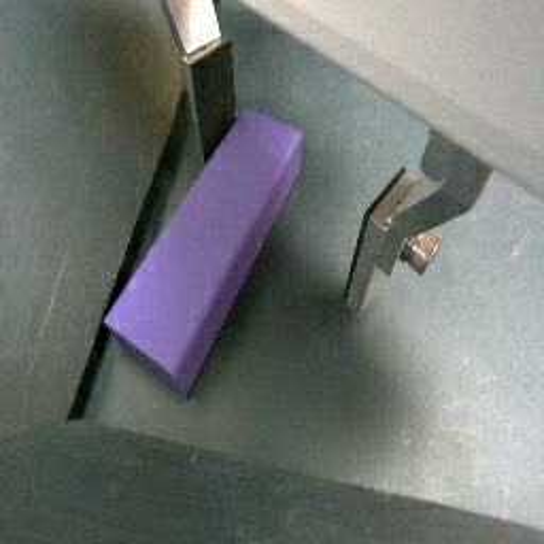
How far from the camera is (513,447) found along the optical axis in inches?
4.65

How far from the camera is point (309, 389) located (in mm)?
127

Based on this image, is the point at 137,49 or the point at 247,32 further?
the point at 247,32

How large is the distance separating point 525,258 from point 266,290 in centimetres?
12.0

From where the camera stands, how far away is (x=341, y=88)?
0.661ft

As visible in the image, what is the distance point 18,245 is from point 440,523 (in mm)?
153

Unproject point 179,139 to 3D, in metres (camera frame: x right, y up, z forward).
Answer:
(-0.048, 0.056, 0.184)

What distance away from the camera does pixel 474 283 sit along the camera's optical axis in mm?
146

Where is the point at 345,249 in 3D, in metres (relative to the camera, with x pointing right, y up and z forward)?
(0.037, 0.008, 0.153)

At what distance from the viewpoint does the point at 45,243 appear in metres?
0.120

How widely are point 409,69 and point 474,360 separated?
104 millimetres

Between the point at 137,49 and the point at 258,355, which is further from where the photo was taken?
the point at 137,49

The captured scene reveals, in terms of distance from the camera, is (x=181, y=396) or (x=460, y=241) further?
(x=460, y=241)

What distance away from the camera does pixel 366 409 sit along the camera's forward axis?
0.124 meters

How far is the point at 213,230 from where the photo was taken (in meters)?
0.133

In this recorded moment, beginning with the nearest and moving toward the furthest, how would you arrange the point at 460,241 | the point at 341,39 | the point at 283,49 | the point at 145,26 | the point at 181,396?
the point at 341,39 < the point at 181,396 < the point at 460,241 < the point at 145,26 < the point at 283,49

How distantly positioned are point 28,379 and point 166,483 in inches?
2.16

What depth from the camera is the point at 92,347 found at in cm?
13.3

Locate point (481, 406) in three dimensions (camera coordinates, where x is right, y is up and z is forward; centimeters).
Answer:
(8.1, -3.8, 12.4)

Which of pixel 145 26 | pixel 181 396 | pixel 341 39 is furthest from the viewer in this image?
pixel 145 26

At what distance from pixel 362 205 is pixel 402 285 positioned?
0.122ft

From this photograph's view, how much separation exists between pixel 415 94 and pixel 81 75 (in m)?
0.140

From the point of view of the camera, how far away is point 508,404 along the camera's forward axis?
0.124 m
